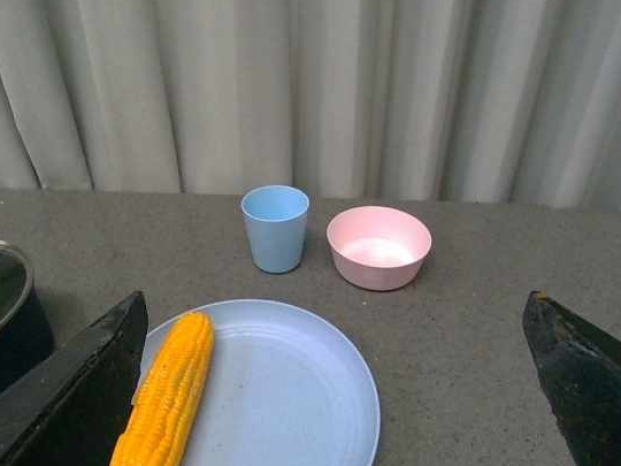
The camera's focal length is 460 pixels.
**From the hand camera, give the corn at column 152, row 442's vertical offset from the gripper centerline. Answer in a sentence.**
I'd say 22.4 cm down.

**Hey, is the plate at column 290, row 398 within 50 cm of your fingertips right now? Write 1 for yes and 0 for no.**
1

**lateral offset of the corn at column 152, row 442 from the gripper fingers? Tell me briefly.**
About 10.0 cm left, I think.

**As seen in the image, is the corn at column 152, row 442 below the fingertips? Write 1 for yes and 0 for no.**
1.

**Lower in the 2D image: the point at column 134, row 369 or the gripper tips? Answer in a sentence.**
In the 2D image, the point at column 134, row 369 appears lower than the gripper tips.

